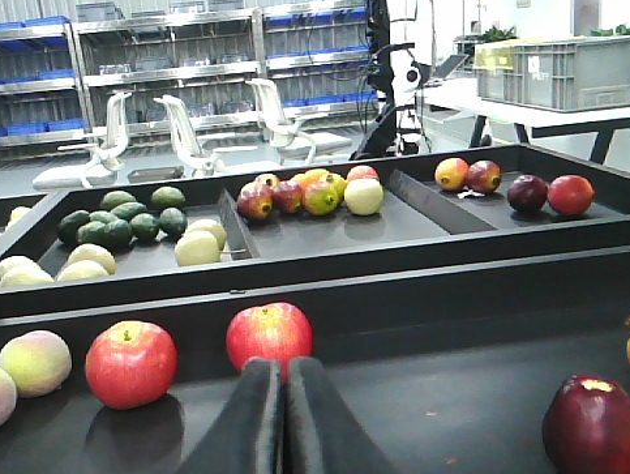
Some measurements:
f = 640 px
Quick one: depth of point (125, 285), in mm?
911 mm
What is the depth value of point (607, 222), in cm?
98.6 cm
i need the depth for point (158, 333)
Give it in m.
0.711 m
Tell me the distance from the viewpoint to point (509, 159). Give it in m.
1.684 m
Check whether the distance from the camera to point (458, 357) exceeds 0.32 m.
Yes
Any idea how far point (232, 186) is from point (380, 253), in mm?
748 mm
